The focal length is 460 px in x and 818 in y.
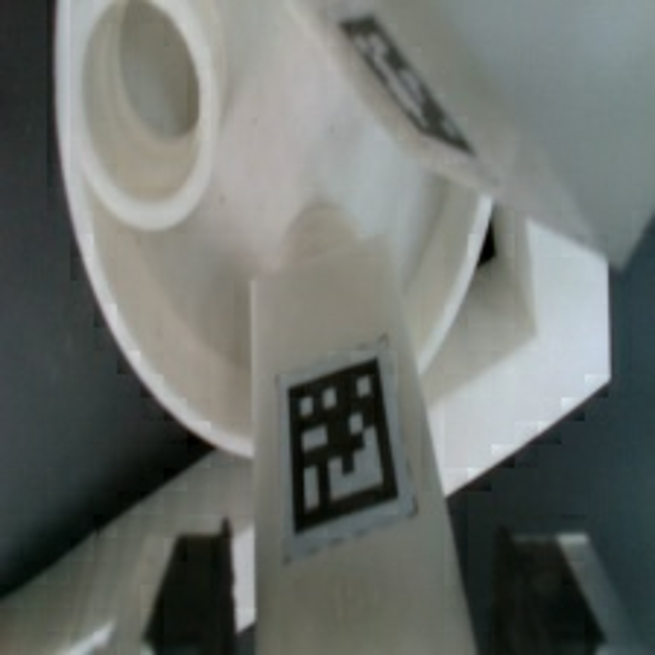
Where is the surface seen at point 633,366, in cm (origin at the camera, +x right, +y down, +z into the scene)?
(11.2, 0.9, 17.3)

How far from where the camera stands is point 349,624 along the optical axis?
7.9cm

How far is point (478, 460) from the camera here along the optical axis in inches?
5.46

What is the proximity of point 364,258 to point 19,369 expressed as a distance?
11.6 centimetres

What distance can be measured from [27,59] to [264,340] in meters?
0.08

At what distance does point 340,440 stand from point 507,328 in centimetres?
6.4

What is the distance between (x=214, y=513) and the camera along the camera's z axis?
14.7 cm

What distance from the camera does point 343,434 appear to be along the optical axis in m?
0.09

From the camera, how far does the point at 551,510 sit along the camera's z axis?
0.621 feet

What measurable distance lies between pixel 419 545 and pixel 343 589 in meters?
0.01

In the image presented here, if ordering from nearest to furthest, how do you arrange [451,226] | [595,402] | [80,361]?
[451,226]
[80,361]
[595,402]

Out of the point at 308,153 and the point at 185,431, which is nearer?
the point at 308,153

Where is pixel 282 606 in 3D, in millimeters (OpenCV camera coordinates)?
(-9, 29, 83)

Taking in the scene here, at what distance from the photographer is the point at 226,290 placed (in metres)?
0.14

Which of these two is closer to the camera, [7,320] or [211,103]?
[211,103]

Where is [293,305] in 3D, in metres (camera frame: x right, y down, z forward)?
(-0.009, -0.002, 0.110)

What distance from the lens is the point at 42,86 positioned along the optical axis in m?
0.13

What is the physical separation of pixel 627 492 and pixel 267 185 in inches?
6.46

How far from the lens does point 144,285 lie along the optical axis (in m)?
0.13

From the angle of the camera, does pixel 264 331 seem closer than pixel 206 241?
Yes

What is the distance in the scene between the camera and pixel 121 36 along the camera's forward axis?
0.389 feet

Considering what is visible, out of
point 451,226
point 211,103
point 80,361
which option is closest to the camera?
point 211,103

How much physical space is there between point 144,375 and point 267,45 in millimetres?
58
